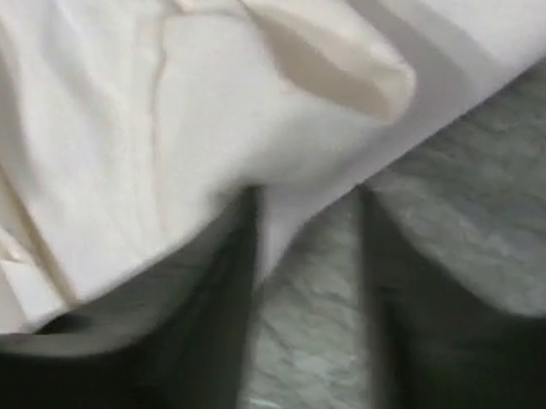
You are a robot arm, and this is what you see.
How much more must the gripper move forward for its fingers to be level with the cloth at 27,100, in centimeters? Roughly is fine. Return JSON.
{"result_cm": 4}

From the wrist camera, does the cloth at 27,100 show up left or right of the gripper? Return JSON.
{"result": "left"}

